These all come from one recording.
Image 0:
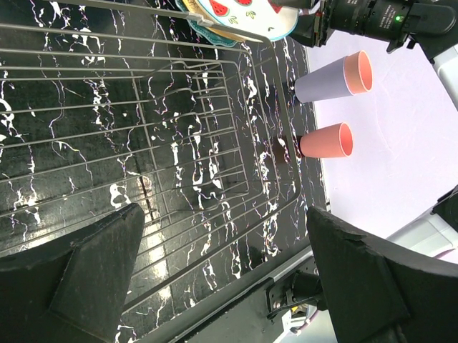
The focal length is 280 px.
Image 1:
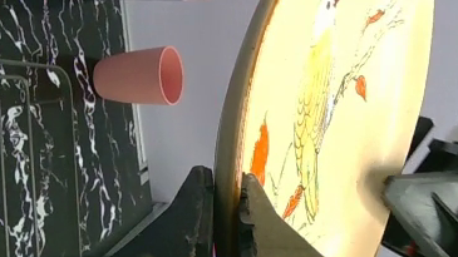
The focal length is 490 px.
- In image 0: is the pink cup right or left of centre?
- Right
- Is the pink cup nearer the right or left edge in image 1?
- Left
